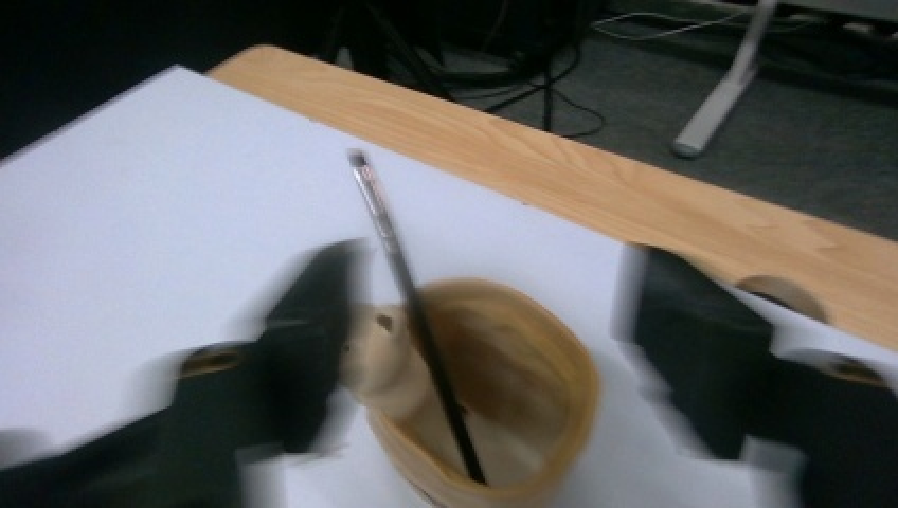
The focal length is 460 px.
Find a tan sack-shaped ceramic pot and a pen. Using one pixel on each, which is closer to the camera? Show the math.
Tan sack-shaped ceramic pot: pixel (519, 363), depth ≈ 19.5 cm
Pen: pixel (365, 178), depth ≈ 32.9 cm
Compare the depths: 19.5 < 32.9
Answer: tan sack-shaped ceramic pot
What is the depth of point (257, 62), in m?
0.498
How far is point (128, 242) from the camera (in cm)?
31.0
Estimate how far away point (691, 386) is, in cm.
7.3
